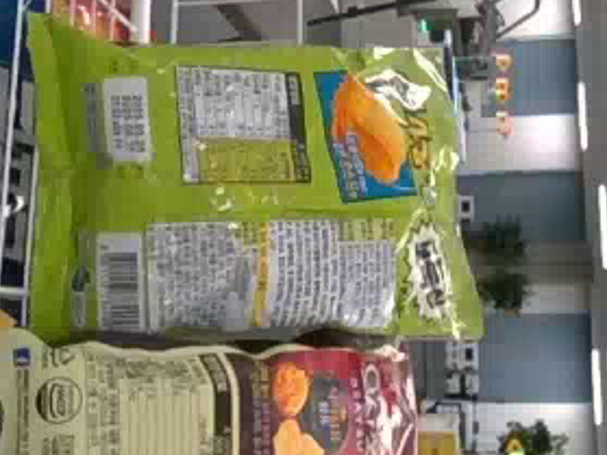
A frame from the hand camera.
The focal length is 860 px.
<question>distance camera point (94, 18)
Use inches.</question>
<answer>18.9</answer>
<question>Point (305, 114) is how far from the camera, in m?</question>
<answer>0.426</answer>
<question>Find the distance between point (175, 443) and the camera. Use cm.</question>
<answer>35.1</answer>
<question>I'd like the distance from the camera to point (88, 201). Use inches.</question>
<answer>15.5</answer>
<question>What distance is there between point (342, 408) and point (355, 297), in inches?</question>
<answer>2.1</answer>
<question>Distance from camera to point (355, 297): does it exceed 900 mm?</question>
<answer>no</answer>
